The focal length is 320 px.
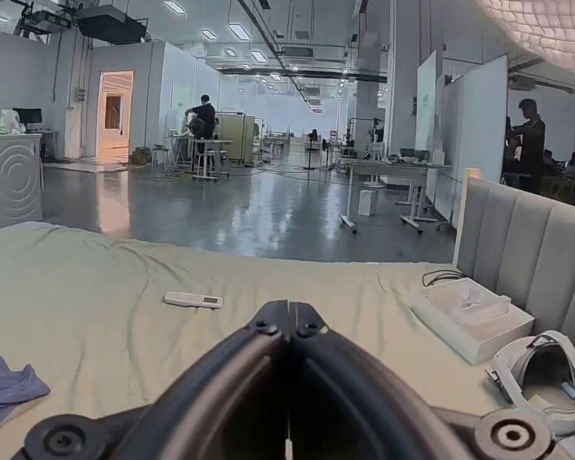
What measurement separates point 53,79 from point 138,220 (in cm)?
588.1

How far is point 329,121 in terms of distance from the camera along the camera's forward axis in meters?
7.22

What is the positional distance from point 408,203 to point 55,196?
518.8cm

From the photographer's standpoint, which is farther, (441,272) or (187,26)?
(187,26)

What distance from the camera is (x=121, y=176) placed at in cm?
548.2

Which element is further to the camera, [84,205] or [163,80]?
[163,80]

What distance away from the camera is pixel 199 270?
3.536 ft

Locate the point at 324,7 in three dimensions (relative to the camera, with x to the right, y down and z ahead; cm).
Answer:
(95.2, -540.8, 666.8)

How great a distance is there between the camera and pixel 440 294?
2.764 feet

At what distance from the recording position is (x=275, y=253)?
2702 millimetres

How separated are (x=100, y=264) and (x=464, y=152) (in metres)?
3.52

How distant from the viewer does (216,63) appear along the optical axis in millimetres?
7191

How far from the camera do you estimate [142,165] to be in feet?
21.87

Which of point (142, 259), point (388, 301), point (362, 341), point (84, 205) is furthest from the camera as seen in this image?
point (84, 205)

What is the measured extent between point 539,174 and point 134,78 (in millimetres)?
8085

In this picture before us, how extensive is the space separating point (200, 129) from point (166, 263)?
5.83 m

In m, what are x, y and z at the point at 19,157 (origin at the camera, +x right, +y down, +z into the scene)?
(-2.350, -0.513, 2.167)

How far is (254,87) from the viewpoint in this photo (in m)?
7.03

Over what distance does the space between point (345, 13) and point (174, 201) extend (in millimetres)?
6333

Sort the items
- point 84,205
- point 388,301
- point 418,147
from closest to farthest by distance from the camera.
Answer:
point 388,301
point 84,205
point 418,147

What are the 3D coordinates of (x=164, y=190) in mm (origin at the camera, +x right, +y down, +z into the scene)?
(-1912, -569, 4778)

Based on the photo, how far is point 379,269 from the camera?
119.4 cm

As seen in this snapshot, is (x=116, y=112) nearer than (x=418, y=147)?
No
